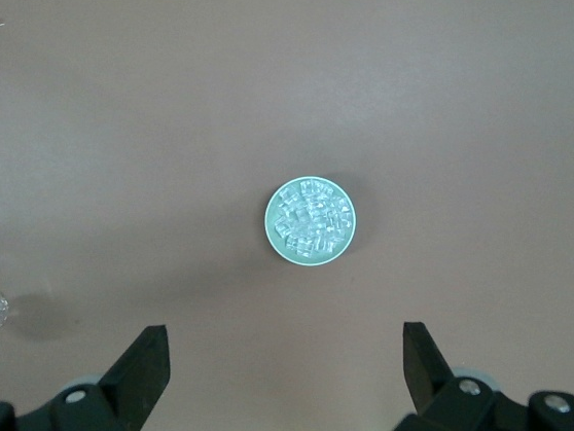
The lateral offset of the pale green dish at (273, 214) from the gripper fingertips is forty-five millimetres to the left.
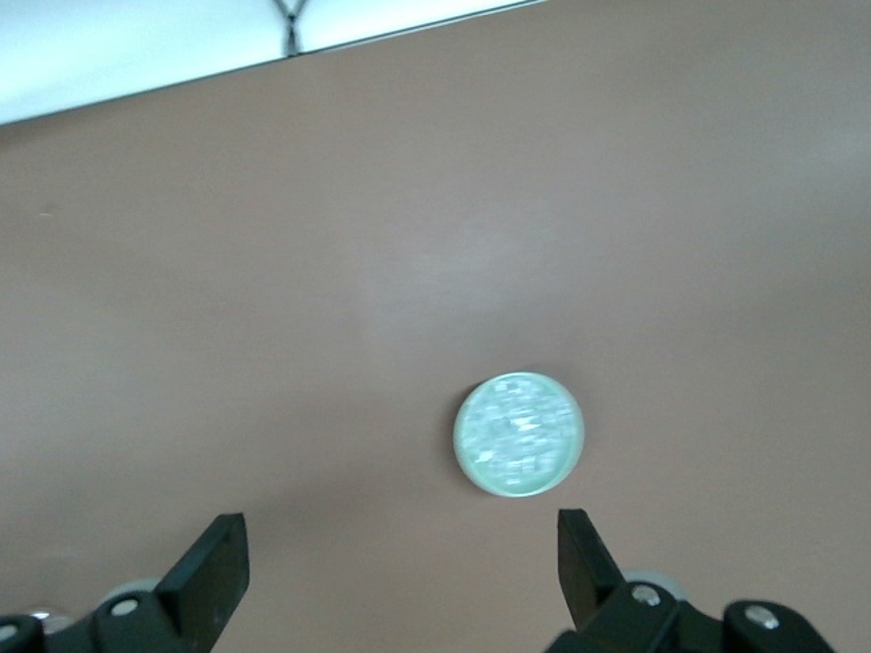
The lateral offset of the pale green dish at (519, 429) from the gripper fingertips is one hundred four millimetres to the right.
